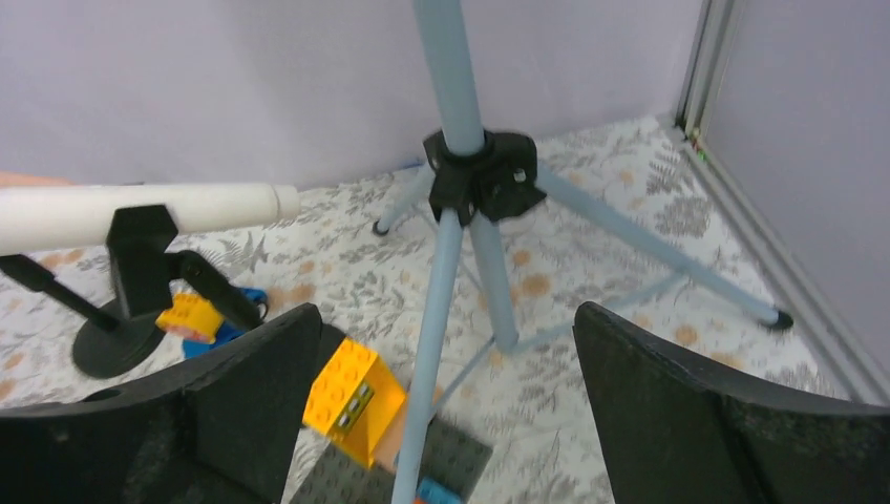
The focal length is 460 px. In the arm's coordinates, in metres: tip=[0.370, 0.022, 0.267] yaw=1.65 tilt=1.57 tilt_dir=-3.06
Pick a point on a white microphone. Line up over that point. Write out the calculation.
White microphone: at (54, 217)
Going straight down, the gripper lands at: (516, 494)
Error right in the image ~ -0.208 m
Error up in the image ~ 0.083 m
Image right, in the arm's axes = (cos(yaw), sin(yaw)) = (cos(1.65), sin(1.65)) = (-0.079, 0.997)
Image up, in the arm's axes = (-sin(yaw), cos(yaw)) = (-0.997, -0.079)
Move = error right * image right + error up * image up = -0.208 * (-0.079, 0.997) + 0.083 * (-0.997, -0.079) = (-0.066, -0.214) m
New position = tip + move = (0.370, 0.022) + (-0.066, -0.214) = (0.304, -0.192) m
Length of the move = sqrt((-0.066)**2 + (-0.214)**2) = 0.224 m
Lined up before moving (within 0.02 m)? 0.224 >= 0.02, so no
